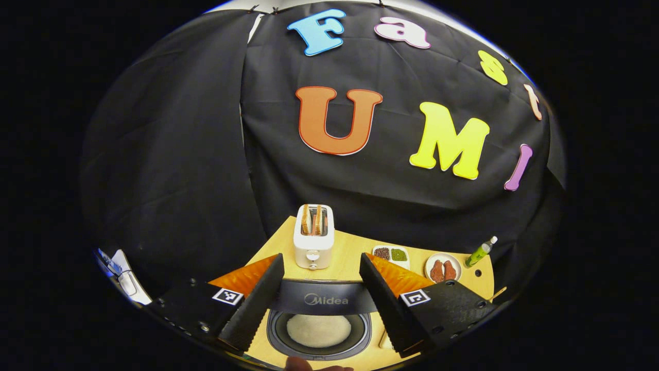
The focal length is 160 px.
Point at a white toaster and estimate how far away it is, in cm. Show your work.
Position in the image: (312, 242)
Edges: (293, 236), (334, 236)
Size in pixels = 334 − 293 = 41 px
Physical size ≈ 11.0 cm
Distance from the camera = focal length × physical size ÷ size in pixels = 160 × 11.0 ÷ 41 = 42.9 cm
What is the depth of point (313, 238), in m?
0.408
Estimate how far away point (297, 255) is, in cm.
41.6
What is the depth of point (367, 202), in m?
0.645
